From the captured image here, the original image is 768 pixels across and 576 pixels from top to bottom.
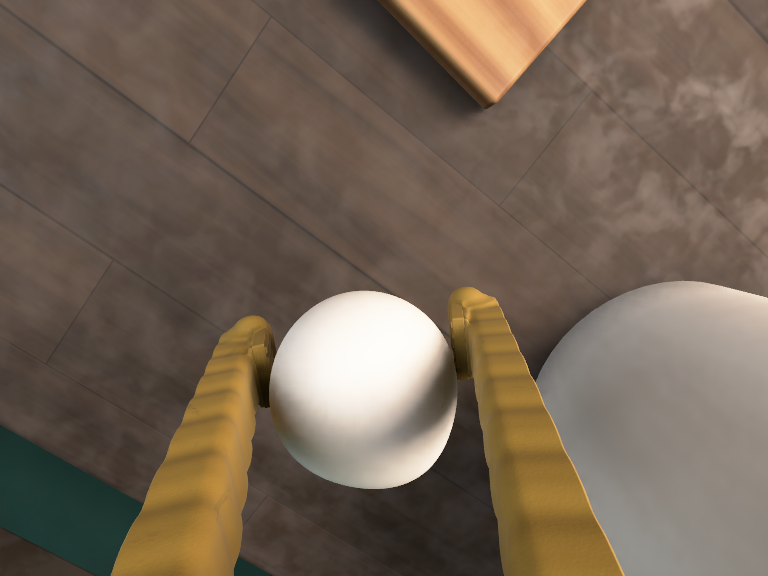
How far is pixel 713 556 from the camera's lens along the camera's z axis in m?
0.217

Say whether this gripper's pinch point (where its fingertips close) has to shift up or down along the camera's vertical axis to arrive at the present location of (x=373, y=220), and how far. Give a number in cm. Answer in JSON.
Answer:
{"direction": "up", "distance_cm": 9.2}

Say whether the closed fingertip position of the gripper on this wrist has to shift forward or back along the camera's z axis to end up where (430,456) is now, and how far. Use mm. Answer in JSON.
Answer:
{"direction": "back", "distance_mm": 65}

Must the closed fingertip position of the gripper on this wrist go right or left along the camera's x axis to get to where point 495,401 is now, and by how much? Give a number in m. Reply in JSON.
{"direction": "right", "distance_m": 0.045}

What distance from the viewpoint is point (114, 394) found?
1.357 feet

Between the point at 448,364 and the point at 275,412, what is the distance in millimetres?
76

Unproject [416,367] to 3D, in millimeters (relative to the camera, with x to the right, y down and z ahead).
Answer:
(13, 32, 163)

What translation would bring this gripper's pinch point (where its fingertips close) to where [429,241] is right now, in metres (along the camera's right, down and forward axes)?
(0.056, -0.073, 0.164)

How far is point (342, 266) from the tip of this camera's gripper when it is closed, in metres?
0.174

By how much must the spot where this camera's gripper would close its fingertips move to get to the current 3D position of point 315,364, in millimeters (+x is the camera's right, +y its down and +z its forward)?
(-15, 2, -74)

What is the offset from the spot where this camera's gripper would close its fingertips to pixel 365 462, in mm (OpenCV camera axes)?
(5, 38, -76)

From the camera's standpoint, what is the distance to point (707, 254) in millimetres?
413

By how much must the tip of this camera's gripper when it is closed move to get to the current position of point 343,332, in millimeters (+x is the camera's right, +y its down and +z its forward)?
(-4, -10, -68)

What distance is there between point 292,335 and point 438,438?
0.074m

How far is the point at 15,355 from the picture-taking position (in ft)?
1.311

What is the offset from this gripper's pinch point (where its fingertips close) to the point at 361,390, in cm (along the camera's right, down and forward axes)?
(0.3, 1.0, -7.9)

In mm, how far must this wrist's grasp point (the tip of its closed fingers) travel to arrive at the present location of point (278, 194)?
205

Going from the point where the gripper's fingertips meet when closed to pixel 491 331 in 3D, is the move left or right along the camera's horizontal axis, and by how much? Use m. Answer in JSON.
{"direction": "right", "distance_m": 0.059}

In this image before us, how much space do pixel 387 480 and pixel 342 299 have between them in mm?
77

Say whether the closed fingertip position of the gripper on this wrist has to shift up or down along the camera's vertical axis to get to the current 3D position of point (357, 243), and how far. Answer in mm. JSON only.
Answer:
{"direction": "up", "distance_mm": 70}
